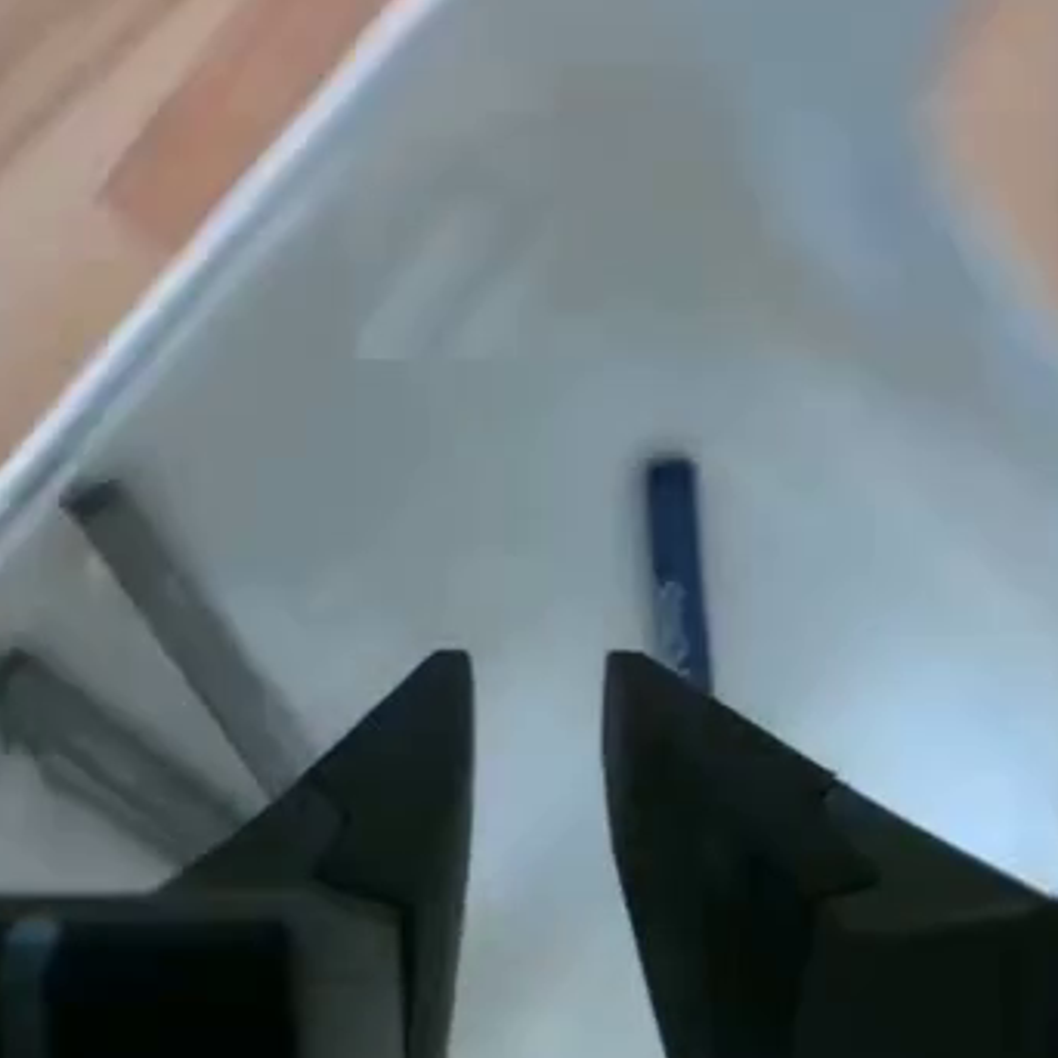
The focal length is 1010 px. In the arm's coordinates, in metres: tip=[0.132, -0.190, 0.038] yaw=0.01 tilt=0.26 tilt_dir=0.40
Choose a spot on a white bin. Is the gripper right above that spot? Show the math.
White bin: pixel (595, 242)
Spot straight below the gripper: (446, 569)
Offset right in the picture ~ 0.023 m
Offset up in the picture ~ 0.050 m
Picture right, in the arm's axes = (cos(yaw), sin(yaw)) = (cos(0.01), sin(0.01)) = (1.000, 0.010)
Picture up, in the arm's axes = (-sin(yaw), cos(yaw)) = (-0.010, 1.000)
Move = offset right * picture right + offset up * picture up = 0.023 * (1.000, 0.010) + 0.050 * (-0.010, 1.000) = (0.022, 0.050) m
Target = tip + move = (0.132, -0.190) + (0.022, 0.050) = (0.154, -0.140) m
Distance to move = sqrt(0.022**2 + 0.050**2) = 0.055 m
Lined up (within 0.02 m)? 0.055 >= 0.02, so no
